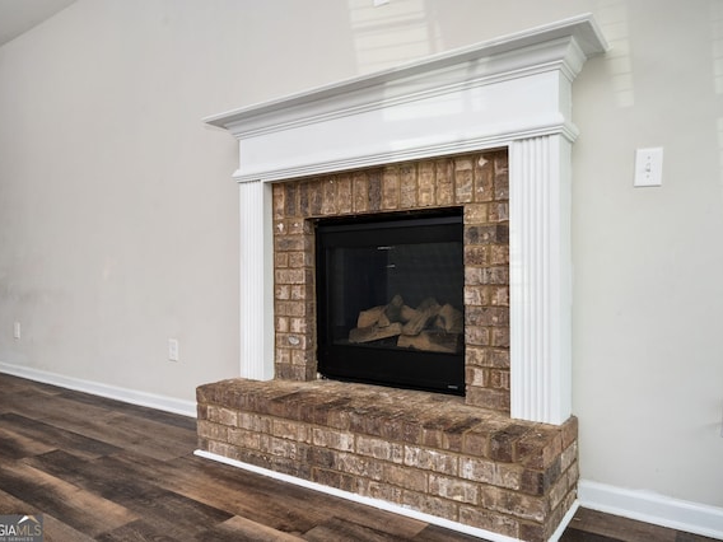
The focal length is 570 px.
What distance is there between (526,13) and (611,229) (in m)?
0.81

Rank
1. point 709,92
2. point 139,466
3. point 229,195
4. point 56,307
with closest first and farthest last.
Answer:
1. point 709,92
2. point 139,466
3. point 229,195
4. point 56,307

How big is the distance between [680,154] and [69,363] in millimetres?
3730

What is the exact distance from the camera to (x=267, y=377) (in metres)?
2.54

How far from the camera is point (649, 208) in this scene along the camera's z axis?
1.75 metres

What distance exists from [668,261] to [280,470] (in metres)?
1.52

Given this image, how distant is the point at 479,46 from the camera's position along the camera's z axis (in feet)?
5.84

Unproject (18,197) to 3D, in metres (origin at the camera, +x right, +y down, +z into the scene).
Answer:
(-2.60, -0.55, 4.37)

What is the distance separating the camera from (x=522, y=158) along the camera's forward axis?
1.81 m

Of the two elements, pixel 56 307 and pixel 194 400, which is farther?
pixel 56 307

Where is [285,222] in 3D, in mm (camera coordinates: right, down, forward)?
(-336, -218, 2544)

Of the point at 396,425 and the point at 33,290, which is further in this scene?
the point at 33,290

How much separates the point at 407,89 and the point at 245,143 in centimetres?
89

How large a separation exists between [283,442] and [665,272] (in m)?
1.43

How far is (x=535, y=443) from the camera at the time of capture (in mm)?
1587

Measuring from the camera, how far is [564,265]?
180cm

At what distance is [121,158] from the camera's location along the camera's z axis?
3.44 metres

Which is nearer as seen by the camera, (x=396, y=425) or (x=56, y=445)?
(x=396, y=425)

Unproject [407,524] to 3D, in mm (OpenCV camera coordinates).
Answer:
(141, 768, 1727)

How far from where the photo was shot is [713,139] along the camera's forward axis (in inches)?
64.6

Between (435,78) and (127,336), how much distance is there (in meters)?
2.41

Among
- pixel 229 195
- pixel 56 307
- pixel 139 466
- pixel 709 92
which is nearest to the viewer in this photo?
pixel 709 92

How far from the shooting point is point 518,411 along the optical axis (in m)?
1.83
